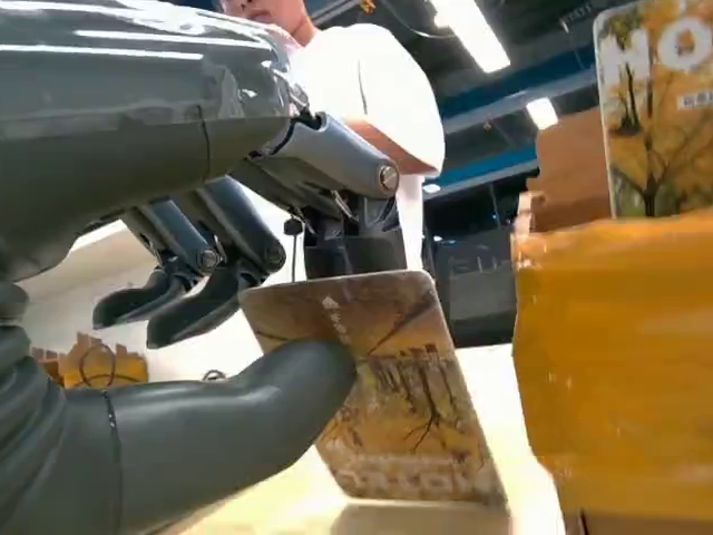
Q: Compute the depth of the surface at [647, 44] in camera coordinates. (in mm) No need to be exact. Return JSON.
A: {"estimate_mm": 100}
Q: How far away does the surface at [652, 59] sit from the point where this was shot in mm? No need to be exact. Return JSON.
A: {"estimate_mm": 100}
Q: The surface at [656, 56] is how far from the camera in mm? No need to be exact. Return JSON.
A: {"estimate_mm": 100}
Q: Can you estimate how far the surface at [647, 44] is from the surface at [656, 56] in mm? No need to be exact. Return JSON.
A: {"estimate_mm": 3}
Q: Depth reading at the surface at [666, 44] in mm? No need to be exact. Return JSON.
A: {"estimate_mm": 99}
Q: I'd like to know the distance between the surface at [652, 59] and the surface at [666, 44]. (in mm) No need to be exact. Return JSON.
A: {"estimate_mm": 4}
